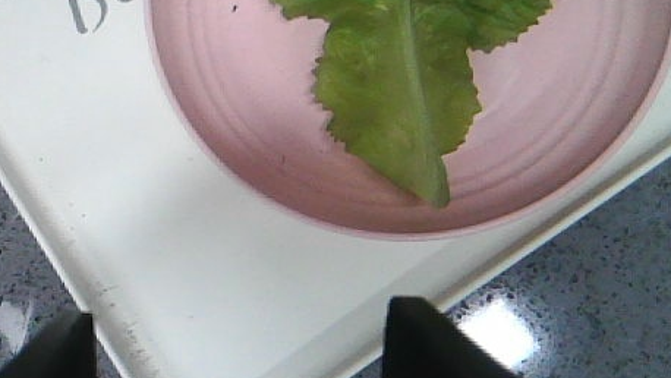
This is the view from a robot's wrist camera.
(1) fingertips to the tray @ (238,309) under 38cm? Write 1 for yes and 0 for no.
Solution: 1
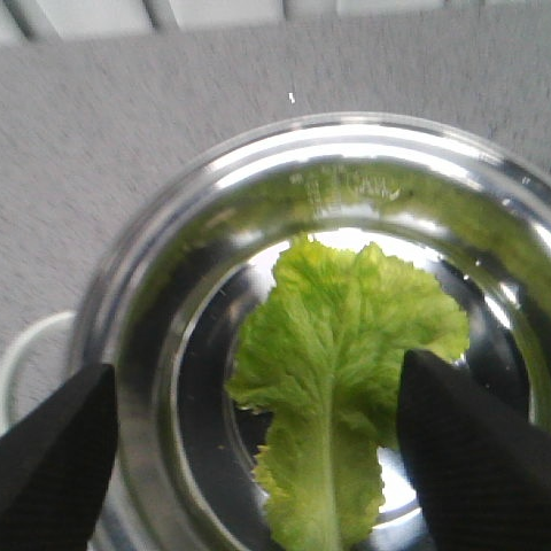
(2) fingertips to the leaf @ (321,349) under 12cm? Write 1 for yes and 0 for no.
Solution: 0
